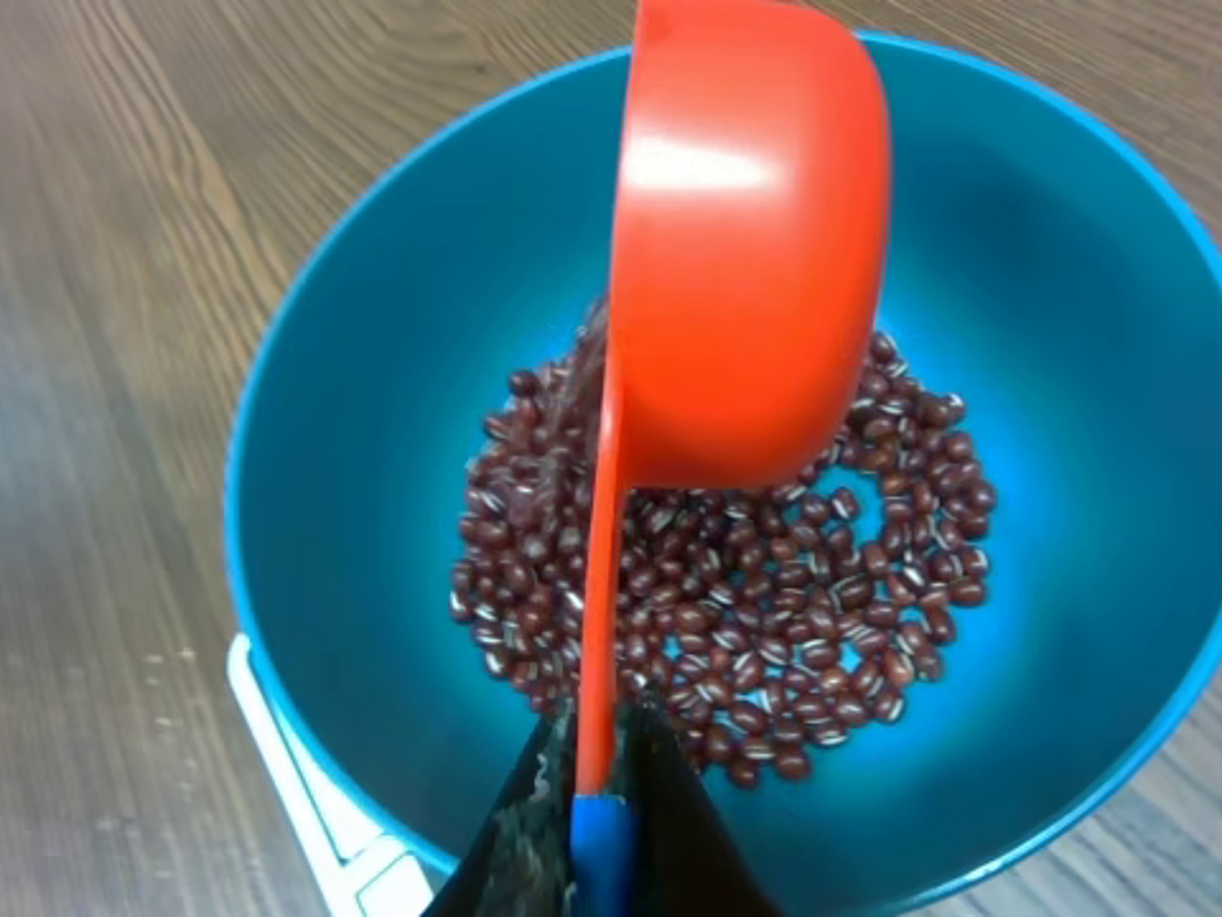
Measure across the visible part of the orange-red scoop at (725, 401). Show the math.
True span ~ 2.8 cm
Endpoints: (603, 392), (845, 410)
Span in pixels = sqrt((845 - 603)**2 + (410 - 392)**2) = 243 px
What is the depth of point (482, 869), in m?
0.06
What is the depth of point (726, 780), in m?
0.16
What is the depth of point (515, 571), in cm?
18.5
